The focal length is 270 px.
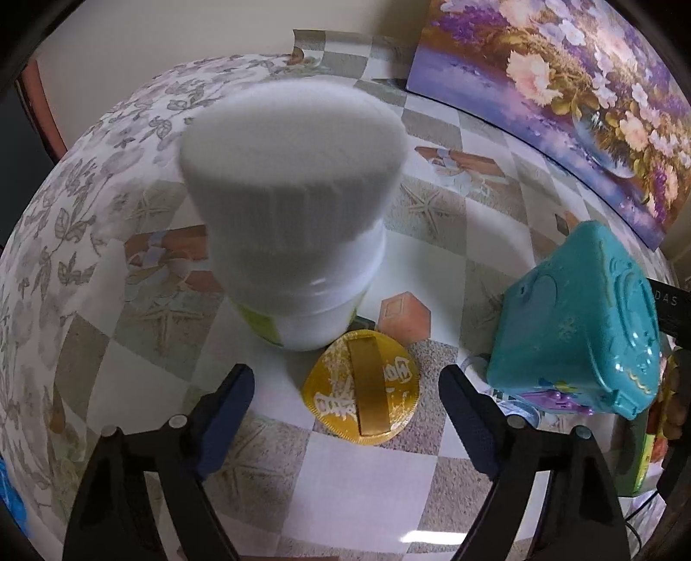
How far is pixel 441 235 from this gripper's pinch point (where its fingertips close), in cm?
10.7

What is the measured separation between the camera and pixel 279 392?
119 millimetres

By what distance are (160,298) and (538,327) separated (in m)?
0.199

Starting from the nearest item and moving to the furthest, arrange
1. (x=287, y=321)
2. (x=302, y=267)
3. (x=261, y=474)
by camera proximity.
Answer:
(x=302, y=267), (x=287, y=321), (x=261, y=474)

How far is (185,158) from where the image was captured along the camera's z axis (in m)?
0.038

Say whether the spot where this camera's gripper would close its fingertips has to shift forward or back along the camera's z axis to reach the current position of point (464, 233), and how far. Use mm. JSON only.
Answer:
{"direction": "forward", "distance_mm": 40}

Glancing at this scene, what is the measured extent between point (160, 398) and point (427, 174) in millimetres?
239

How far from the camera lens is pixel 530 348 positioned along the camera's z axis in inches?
3.87

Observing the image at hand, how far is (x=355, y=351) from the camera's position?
0.376ft

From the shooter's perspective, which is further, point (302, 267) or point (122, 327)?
point (122, 327)

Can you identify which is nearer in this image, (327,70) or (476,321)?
(476,321)

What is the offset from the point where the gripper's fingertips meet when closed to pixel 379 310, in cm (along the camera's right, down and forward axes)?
(1.9, -2.7, 1.1)

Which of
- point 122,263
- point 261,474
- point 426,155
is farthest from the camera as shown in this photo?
point 426,155

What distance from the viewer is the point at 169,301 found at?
0.424 feet

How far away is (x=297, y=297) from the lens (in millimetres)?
67

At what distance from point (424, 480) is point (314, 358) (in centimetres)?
8.7

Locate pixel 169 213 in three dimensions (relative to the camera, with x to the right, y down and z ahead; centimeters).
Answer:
(-12.5, -5.9, 15.3)

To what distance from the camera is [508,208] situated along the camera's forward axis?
0.622ft

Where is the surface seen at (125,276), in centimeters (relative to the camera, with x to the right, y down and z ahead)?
(-14.5, -1.3, 13.1)

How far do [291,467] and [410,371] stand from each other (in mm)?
74

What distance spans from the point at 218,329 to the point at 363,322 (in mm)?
77

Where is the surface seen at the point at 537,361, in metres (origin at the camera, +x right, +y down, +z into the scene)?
(0.084, 0.029, 0.091)

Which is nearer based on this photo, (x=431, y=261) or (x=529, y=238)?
(x=431, y=261)

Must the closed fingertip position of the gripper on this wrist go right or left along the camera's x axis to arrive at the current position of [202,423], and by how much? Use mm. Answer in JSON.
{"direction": "left", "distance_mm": 44}

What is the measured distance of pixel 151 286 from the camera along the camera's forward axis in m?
0.131

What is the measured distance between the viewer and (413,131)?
21.5 centimetres

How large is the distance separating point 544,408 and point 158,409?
22.0cm
